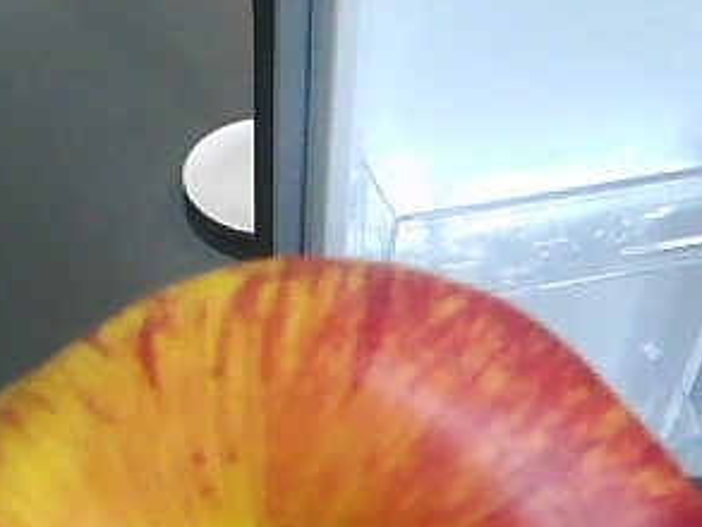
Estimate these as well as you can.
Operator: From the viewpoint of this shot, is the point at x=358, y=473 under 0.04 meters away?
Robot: no
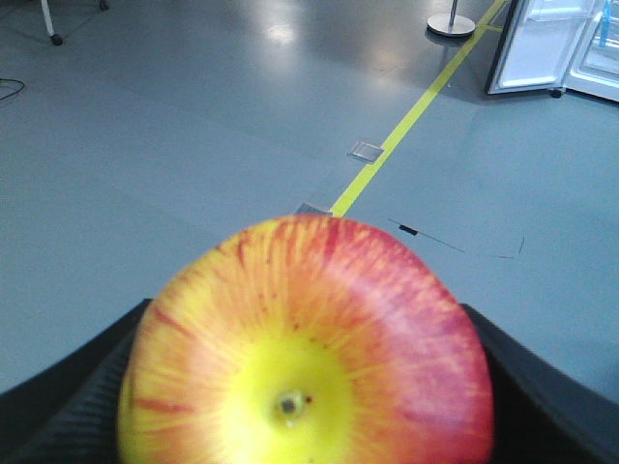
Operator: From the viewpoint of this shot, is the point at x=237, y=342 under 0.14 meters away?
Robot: yes
